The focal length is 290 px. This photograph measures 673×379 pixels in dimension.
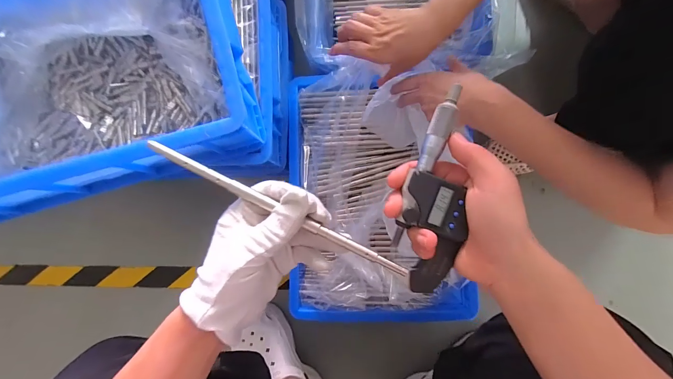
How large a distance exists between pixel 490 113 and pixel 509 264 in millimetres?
214

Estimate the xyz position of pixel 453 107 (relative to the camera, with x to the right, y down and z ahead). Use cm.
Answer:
(9.1, -6.4, 22.3)

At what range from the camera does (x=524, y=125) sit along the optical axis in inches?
12.36

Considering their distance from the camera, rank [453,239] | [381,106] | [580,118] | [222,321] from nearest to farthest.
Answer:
[222,321]
[453,239]
[580,118]
[381,106]

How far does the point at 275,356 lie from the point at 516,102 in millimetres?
521

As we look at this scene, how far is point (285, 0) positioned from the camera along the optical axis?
493 millimetres

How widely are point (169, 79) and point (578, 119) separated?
498 millimetres

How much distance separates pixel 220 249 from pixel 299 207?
0.065m

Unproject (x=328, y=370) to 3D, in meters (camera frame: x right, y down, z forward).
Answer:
(-0.016, 0.359, 0.567)

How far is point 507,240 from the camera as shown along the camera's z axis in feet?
0.612

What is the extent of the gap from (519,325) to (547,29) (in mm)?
571

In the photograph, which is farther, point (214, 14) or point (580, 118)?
point (580, 118)

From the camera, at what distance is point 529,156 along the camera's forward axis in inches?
12.56

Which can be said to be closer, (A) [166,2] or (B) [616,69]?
(B) [616,69]

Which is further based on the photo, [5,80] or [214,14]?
[5,80]

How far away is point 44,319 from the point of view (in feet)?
2.296

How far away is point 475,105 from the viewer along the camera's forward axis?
1.137ft

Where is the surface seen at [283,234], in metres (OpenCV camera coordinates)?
(-0.037, 0.031, 0.196)

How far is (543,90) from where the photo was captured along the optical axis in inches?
21.74

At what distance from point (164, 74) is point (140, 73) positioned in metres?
0.030

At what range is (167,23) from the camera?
0.351 m

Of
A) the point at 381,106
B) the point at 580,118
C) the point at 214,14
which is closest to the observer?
the point at 214,14

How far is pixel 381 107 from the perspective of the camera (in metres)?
0.471
